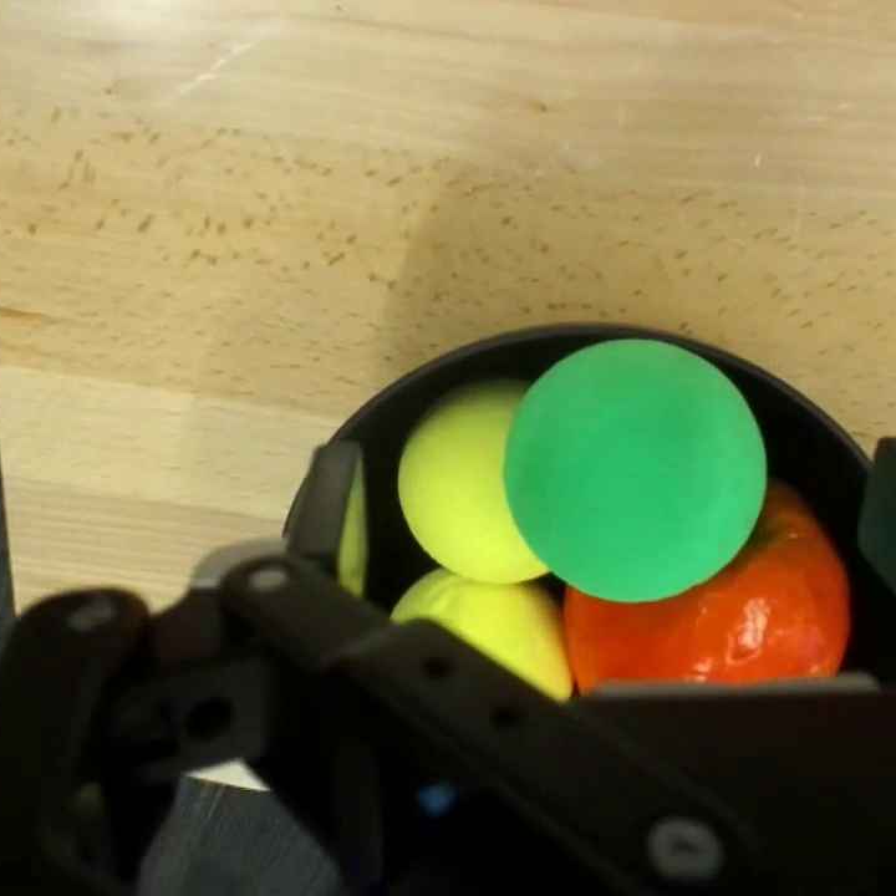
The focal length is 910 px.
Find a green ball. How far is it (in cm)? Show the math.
Pixel: (636, 452)
Edge pixels: (576, 352), (692, 585)
Size in pixels = √((692 − 576)² + (585 − 352)²) = 260 px
Actual size ≈ 5.7 cm
Depth = focal length × actual size ÷ size in pixels = 910 × 5.7 ÷ 260 = 19.9 cm
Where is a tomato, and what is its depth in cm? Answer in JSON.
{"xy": [753, 626], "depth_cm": 21.8}
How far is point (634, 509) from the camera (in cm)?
19.1
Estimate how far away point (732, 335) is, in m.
0.275
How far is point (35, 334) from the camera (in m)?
0.320
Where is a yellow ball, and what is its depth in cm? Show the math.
Pixel: (448, 477)
Edge pixels: (457, 391), (477, 579)
Size in pixels = √((477 − 457)² + (579 − 391)²) = 189 px
Actual size ≈ 5.0 cm
Depth = focal length × actual size ÷ size in pixels = 910 × 5.0 ÷ 189 = 24.1 cm
